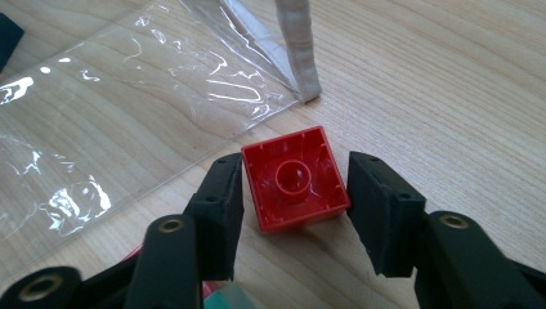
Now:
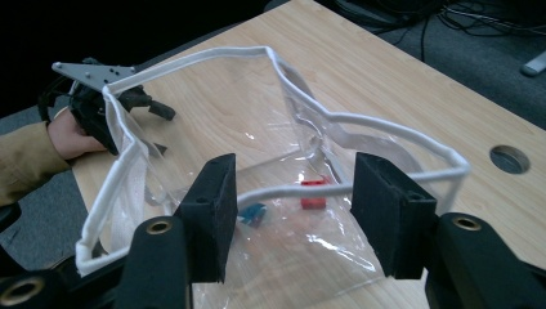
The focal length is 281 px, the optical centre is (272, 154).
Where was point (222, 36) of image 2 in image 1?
out of view
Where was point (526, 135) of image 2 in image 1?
out of view
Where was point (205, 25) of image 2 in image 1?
out of view
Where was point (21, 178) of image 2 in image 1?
out of view
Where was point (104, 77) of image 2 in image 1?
out of view
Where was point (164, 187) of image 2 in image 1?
out of view
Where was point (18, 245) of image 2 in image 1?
out of view
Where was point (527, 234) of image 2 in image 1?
out of view
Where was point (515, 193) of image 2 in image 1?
out of view
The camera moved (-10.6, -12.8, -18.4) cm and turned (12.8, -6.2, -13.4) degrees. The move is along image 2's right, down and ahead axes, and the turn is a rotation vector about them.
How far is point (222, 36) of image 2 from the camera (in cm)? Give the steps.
In image 1: out of view, so can't triangulate
Depth ≈ 60.0 cm
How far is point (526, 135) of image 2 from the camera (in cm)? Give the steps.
In image 1: out of view, so can't triangulate
Depth ≈ 40.8 cm
